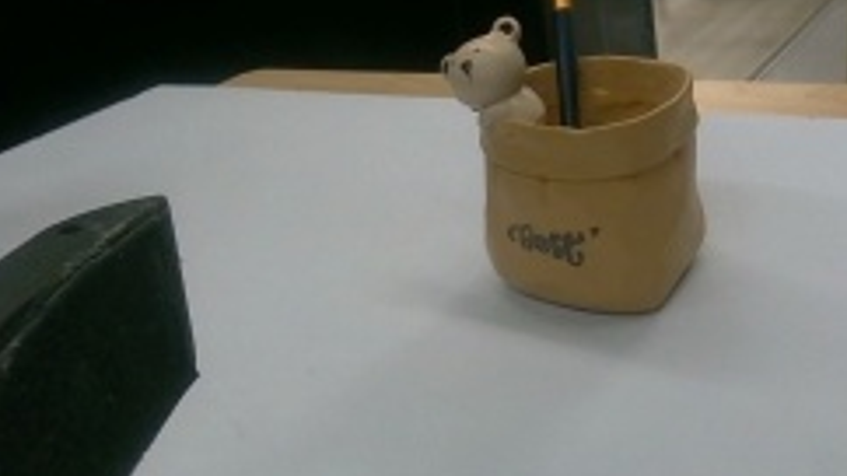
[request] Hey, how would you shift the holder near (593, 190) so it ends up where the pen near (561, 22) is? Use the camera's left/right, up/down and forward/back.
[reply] Left: 0.8 cm, then up: 6.9 cm, then forward: 4.2 cm
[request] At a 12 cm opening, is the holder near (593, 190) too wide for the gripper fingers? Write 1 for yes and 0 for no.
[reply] 0
